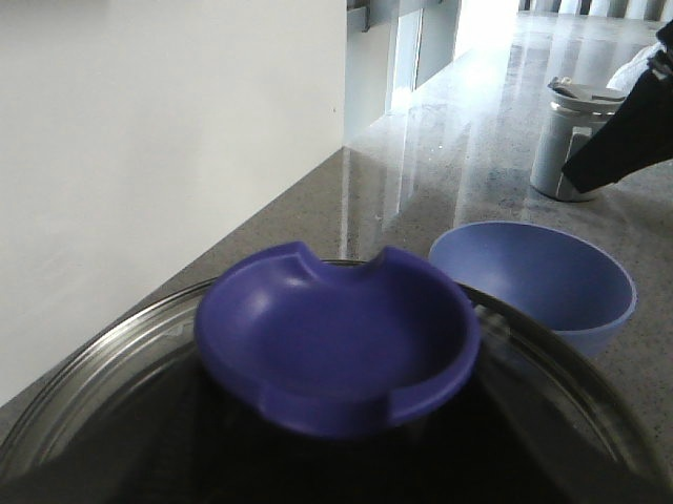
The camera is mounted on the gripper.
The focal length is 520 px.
Taking depth into account, what's the distance between pixel (447,113) and pixel (83,480)? Round it.
94 cm
Looking from the camera, how much further away is pixel (17,366) than pixel (556,386)? Round it.
19 cm
Between pixel (83,480) and pixel (251,90), which is further from where the shot was taken?
Pixel (251,90)
nearer the camera? pixel (447,113) or pixel (315,337)
Pixel (315,337)
Tell me if pixel (276,465) is beyond 7 cm from the camera. Yes or no?
Yes
